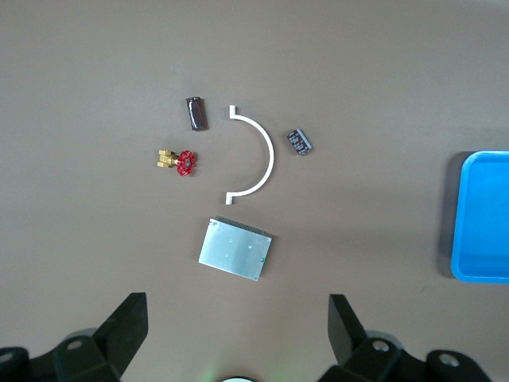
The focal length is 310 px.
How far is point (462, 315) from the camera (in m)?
0.659
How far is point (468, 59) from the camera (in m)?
0.580
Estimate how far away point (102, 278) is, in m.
0.696
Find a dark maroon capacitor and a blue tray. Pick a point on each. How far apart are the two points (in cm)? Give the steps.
Dark maroon capacitor: pixel (195, 103), depth: about 60.6 cm
Blue tray: pixel (481, 231), depth: about 62.6 cm
Difference in the image plane: about 63.6 cm
Depth difference = 62.6 - 60.6 = 2.0 cm
Straight-line distance = sqrt(difference in the image plane^2 + depth difference^2) = sqrt(63.6^2 + 2.0^2) = 63.6 cm
